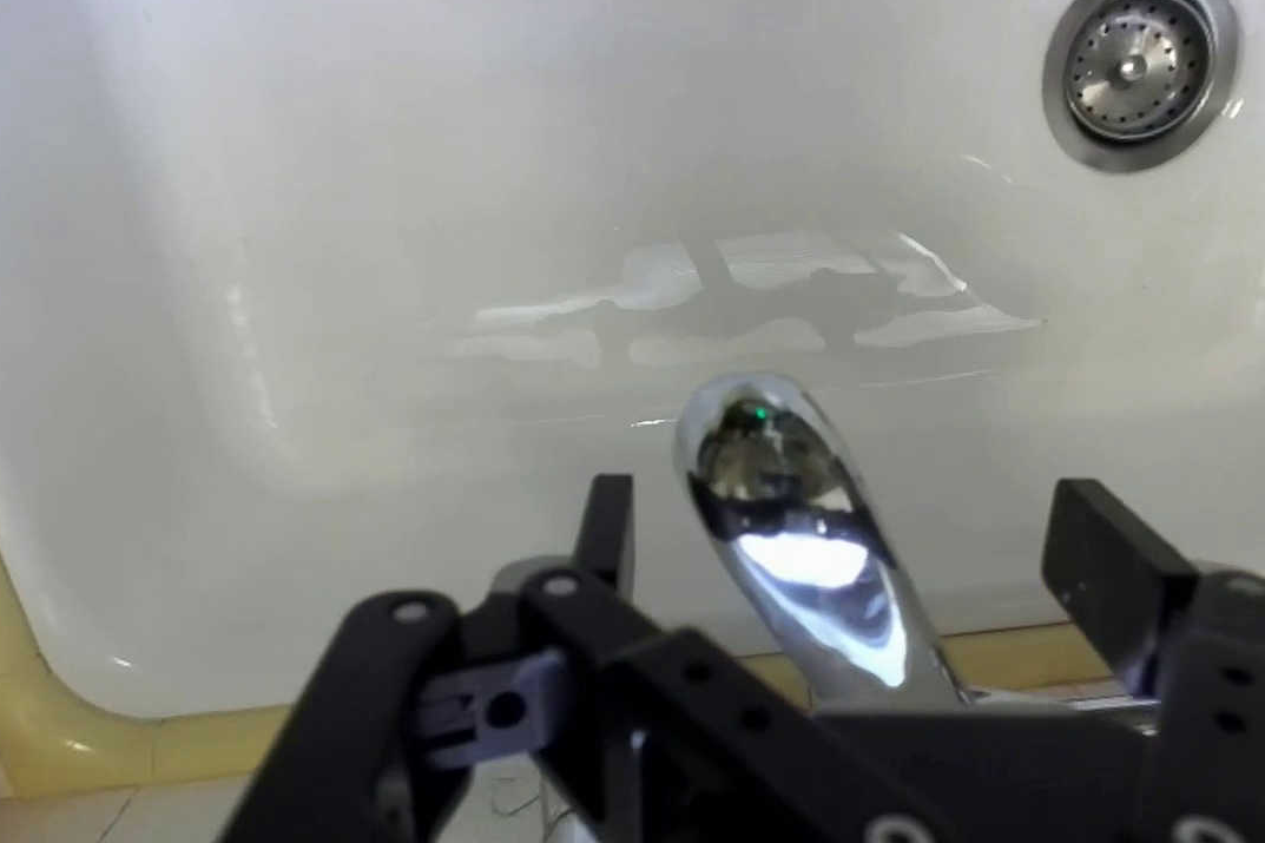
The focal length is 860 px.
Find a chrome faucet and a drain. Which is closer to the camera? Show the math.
Chrome faucet: pixel (783, 505), depth ≈ 14.0 cm
Drain: pixel (1139, 68), depth ≈ 47.8 cm
Depths: 14.0 < 47.8
Closer to the camera: chrome faucet
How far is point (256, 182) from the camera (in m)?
0.467
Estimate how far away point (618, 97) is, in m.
0.464
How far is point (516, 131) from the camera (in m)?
0.466
